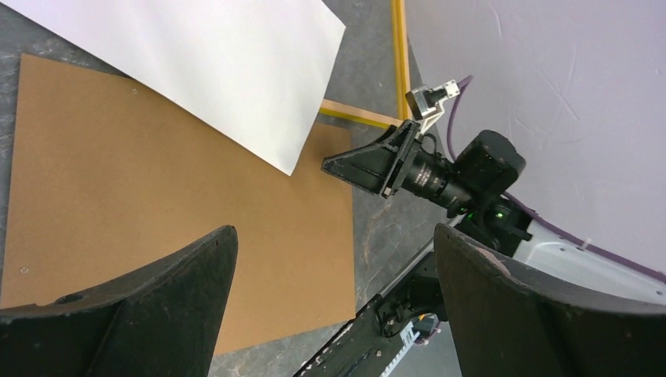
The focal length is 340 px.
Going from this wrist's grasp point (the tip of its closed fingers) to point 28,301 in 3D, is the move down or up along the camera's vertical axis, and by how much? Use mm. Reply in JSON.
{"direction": "down", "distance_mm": 77}

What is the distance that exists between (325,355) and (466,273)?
1.453ft

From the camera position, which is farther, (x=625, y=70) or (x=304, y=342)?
(x=625, y=70)

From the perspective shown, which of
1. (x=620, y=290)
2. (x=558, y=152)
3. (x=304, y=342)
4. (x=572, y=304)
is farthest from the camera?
(x=558, y=152)

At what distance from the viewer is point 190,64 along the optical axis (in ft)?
1.306

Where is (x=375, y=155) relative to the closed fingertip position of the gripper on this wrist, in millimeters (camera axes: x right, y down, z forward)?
(46, -61, 263)

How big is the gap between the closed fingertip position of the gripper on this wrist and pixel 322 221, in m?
0.362

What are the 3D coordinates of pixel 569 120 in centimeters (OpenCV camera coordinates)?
(43.1, -12.9, 62.6)

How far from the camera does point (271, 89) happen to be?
469mm

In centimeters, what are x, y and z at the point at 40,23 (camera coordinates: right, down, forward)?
(-27.5, -15.3, 31.1)

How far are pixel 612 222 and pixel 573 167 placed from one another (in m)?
0.127

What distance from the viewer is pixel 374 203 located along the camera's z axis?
59.8cm

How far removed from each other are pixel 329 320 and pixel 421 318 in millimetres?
234

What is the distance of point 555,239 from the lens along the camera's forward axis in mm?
410

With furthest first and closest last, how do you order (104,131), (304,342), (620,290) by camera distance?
(304,342) > (620,290) > (104,131)

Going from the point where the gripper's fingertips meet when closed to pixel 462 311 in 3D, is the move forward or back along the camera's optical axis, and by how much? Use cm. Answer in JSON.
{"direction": "back", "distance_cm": 3.6}

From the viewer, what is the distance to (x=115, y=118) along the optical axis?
13.47 inches

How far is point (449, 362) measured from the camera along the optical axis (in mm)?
701

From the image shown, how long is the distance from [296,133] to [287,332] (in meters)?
0.275

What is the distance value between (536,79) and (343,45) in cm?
37.1

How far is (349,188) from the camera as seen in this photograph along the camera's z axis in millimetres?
556

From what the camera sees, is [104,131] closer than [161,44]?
Yes

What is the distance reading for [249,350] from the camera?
1.369 ft

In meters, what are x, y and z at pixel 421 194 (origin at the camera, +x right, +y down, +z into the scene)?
(0.110, 0.006, 0.451)

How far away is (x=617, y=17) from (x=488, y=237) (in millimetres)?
429

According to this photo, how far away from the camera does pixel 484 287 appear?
97 millimetres

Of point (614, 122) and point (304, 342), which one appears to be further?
point (614, 122)
